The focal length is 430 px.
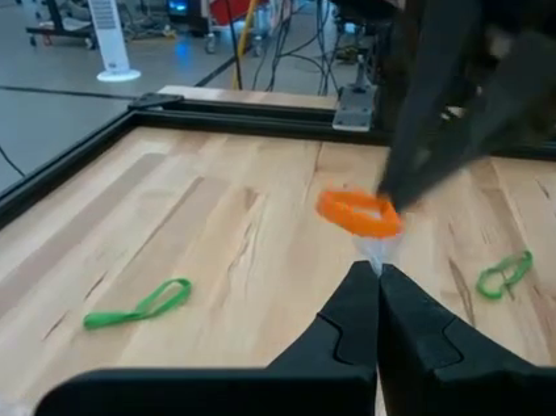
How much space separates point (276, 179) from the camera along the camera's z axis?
50.5 cm

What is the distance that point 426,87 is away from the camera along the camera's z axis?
14.7 centimetres

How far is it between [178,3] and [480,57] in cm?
424.0

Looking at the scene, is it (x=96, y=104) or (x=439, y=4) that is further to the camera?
(x=96, y=104)

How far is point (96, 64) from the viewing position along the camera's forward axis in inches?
143.56

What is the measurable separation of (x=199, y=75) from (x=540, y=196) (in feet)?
10.686

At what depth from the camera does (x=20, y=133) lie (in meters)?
2.506

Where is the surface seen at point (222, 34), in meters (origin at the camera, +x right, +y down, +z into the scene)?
(-0.465, -1.504, 3.789)

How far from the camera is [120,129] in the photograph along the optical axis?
616 millimetres

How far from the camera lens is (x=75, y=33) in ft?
12.520

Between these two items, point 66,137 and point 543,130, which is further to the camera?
point 66,137

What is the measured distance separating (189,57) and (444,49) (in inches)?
157.82

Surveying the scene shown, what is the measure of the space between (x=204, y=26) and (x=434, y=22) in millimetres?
4081

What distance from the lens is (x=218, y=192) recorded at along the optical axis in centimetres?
48.3

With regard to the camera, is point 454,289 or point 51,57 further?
point 51,57

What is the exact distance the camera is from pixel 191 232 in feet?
1.381

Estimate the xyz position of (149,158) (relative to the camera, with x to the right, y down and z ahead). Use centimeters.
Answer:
(-15.9, -6.3, 56.1)
